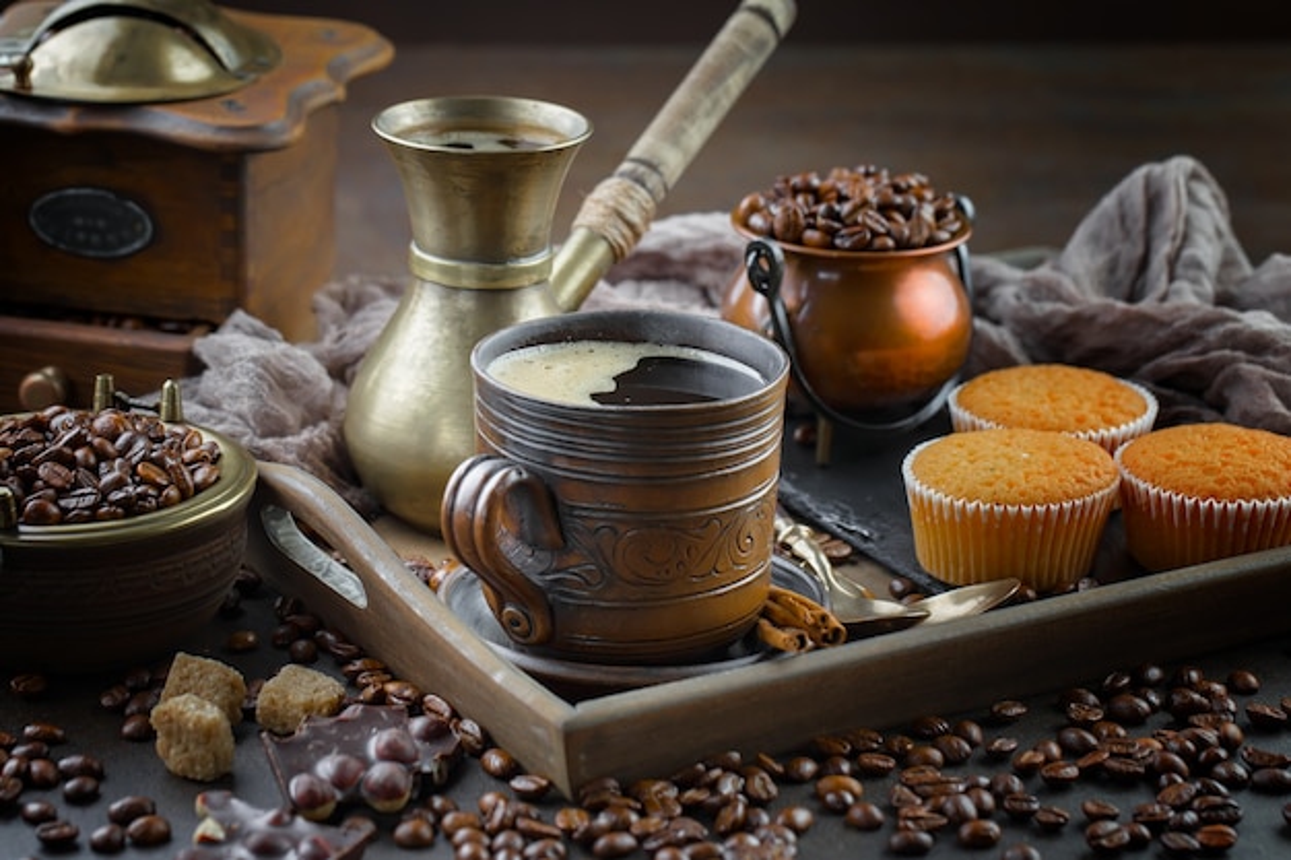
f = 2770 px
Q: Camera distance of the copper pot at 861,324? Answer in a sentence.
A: Seen from the camera, the copper pot at 861,324 lies at a depth of 36.5 in.
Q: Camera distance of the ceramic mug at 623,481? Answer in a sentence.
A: Seen from the camera, the ceramic mug at 623,481 lies at a depth of 29.0 in.
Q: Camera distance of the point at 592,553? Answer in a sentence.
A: Seen from the camera, the point at 592,553 lies at a depth of 29.2 in.
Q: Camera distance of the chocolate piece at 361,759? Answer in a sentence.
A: Seen from the camera, the chocolate piece at 361,759 lies at a depth of 28.9 in.
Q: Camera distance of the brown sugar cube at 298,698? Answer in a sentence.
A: Seen from the camera, the brown sugar cube at 298,698 lies at a depth of 30.0 in.
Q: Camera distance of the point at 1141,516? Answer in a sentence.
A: Seen from the camera, the point at 1141,516 lies at a depth of 34.3 in.
